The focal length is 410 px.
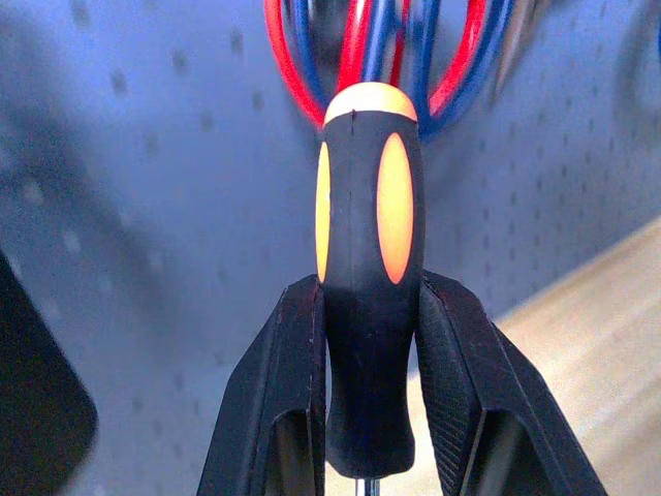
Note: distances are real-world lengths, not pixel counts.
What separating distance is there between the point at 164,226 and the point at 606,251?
0.331 m

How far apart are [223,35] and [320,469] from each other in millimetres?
167

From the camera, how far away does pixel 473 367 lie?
2.54 inches

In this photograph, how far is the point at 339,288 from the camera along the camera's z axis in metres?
0.085

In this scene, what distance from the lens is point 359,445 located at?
91mm

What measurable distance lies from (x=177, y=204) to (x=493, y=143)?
0.197m

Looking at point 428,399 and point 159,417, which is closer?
point 428,399

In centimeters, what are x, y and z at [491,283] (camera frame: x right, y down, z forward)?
(13.1, 2.7, 32.8)

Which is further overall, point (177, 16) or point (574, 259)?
point (574, 259)

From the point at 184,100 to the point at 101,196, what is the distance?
0.056 m

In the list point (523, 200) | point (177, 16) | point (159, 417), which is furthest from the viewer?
point (523, 200)

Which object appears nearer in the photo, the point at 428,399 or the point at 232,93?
the point at 428,399

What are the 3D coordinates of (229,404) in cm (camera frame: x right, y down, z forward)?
(-1.6, 2.4, 6.3)

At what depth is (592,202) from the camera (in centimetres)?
33.6

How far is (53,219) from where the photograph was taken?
0.174 metres

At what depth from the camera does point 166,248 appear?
0.197 meters

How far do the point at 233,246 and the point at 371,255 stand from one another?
0.140 m

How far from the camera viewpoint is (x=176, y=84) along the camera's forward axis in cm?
16.9

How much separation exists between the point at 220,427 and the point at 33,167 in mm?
158

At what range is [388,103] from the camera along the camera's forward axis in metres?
0.085

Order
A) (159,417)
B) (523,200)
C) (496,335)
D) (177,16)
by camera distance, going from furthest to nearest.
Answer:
(523,200)
(159,417)
(177,16)
(496,335)

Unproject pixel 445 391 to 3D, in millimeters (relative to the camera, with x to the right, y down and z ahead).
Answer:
(20, 25, 70)

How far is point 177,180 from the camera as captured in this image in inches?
7.29
